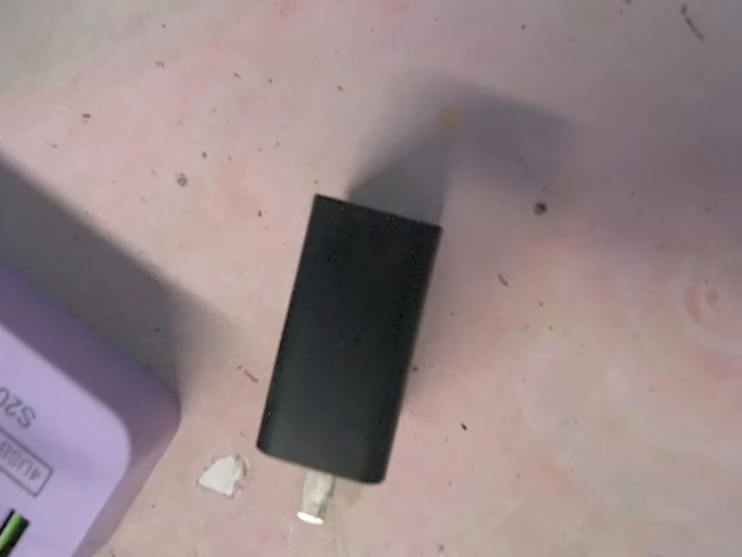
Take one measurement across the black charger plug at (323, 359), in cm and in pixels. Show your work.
Physical size ≈ 2.7 cm
Edges: (277, 349), (405, 379)
Size in the image = √((405 - 277)² + (379 - 349)²) = 131 px
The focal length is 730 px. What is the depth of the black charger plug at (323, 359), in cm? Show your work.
Distance = focal length · physical size / size in the image = 730 · 2.7 / 131 = 15.0 cm
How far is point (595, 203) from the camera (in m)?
0.193
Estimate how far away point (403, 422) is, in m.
0.193
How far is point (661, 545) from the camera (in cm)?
18.9
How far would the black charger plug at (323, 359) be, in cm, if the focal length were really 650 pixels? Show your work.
Distance = focal length · physical size / size in the image = 650 · 2.7 / 131 = 13.4 cm
